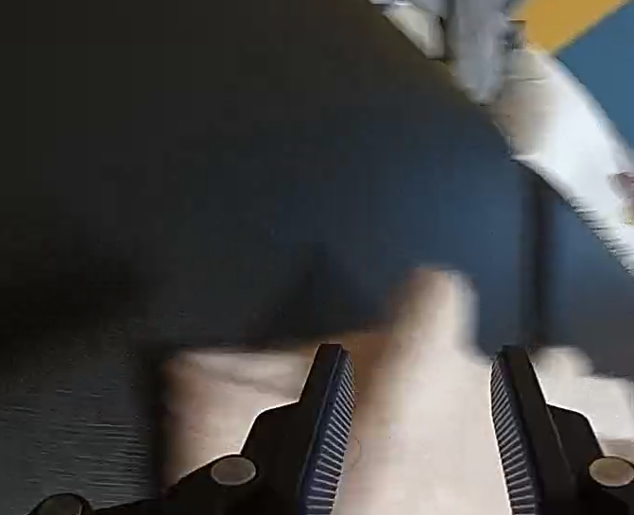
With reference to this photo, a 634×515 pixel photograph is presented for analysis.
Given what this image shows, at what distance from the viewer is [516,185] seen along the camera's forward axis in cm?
37.2

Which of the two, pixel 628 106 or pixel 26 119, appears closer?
pixel 26 119

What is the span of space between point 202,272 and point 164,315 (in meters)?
0.022

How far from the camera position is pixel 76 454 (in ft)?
0.489

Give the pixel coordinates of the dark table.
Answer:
[9,112]

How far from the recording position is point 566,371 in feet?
0.998

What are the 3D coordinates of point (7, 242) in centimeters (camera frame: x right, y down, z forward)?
(-9.4, -0.2, 15.6)

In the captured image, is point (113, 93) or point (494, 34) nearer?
point (113, 93)

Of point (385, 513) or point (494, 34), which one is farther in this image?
point (494, 34)

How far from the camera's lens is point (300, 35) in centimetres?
27.4

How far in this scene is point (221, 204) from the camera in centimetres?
21.3

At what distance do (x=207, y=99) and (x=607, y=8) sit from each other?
793 millimetres

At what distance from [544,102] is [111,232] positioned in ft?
2.260

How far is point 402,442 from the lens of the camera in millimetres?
210

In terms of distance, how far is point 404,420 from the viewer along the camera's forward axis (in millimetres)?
213

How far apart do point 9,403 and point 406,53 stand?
0.291 m

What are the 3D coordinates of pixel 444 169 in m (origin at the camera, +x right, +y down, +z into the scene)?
(0.072, -0.050, 0.320)

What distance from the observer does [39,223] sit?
0.164 meters
